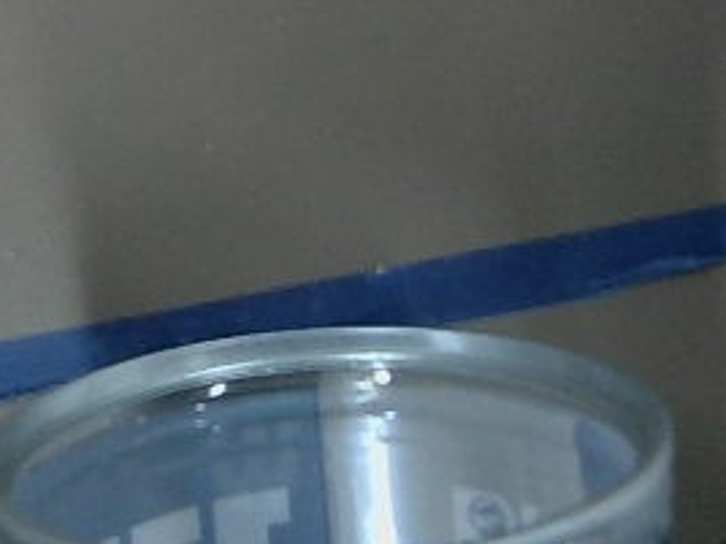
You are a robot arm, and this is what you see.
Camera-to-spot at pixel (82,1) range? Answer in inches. approximately 6.7 inches
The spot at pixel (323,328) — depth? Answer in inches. approximately 7.2 inches
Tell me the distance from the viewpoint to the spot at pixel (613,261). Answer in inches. approximately 7.4 inches
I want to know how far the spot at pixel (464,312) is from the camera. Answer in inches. approximately 7.3 inches
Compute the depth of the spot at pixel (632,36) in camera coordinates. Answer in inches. approximately 7.1 inches
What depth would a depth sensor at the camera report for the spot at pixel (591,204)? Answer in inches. approximately 7.3 inches
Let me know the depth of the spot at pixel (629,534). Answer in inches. approximately 7.2 inches
